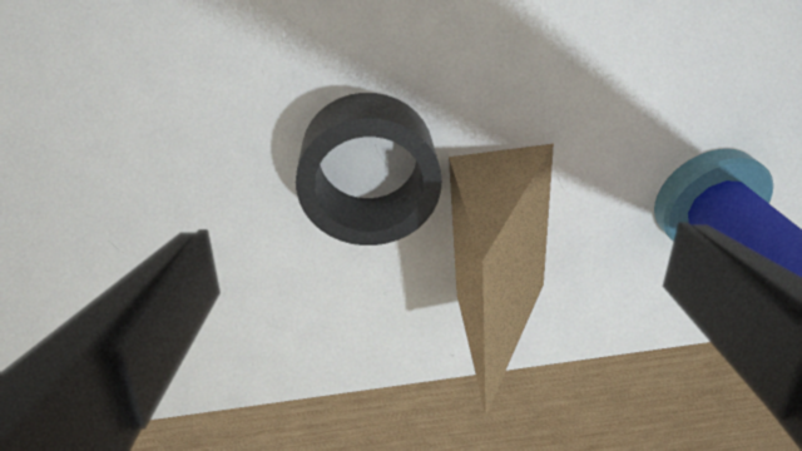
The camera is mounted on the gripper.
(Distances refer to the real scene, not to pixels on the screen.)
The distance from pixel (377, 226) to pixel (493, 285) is 10.4 centimetres.
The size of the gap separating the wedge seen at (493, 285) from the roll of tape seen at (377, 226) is 1.2 centimetres.
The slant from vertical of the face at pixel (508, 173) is 0 degrees.
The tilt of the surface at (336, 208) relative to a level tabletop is 90 degrees.
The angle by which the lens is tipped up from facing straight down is 35 degrees.
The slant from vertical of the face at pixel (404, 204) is 0 degrees.
